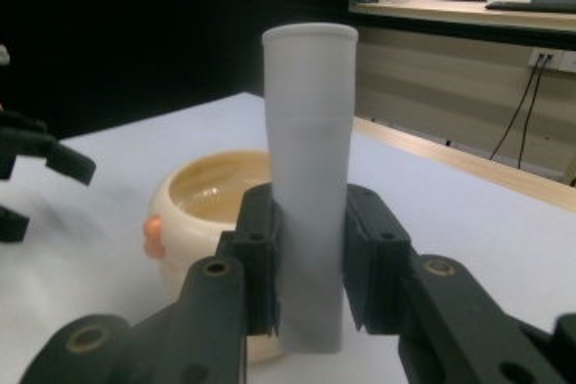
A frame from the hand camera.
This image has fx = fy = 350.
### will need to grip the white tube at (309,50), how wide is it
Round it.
About 2 cm across.

